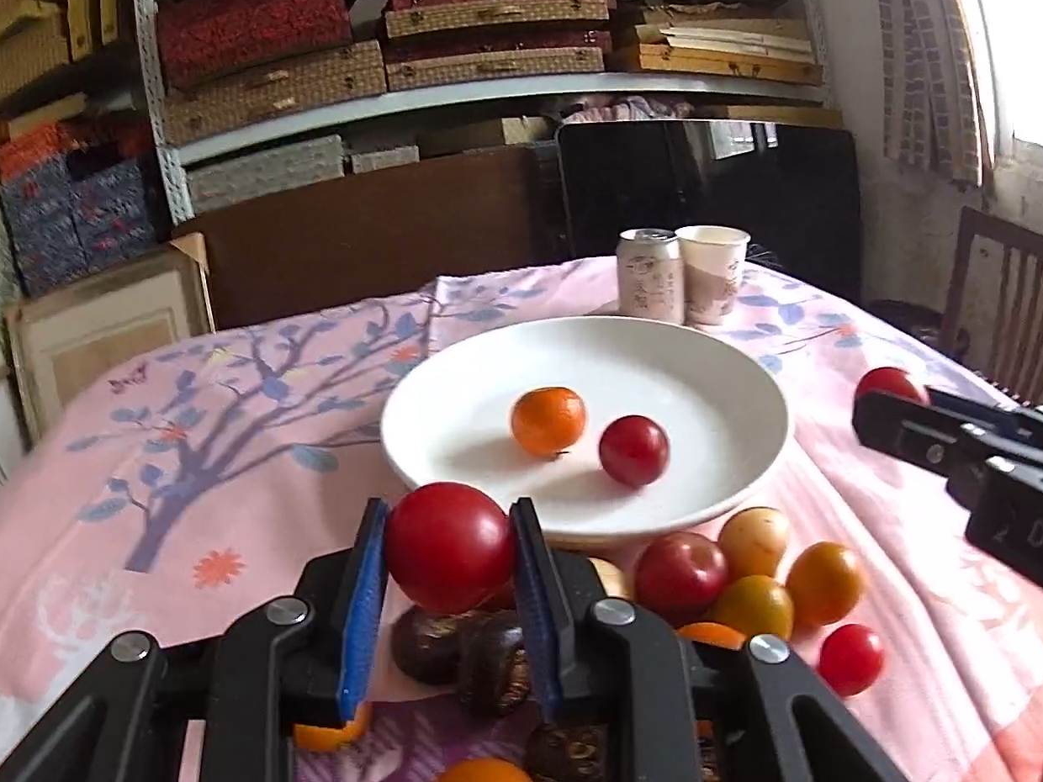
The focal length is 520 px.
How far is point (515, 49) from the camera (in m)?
1.05
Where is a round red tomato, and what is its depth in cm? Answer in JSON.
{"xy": [855, 651], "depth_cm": 13.2}
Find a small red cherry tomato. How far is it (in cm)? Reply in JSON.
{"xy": [634, 446], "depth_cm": 25.4}
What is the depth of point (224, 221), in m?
1.11
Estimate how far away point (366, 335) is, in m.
0.54
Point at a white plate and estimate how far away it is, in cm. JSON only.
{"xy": [723, 412], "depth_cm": 31.1}
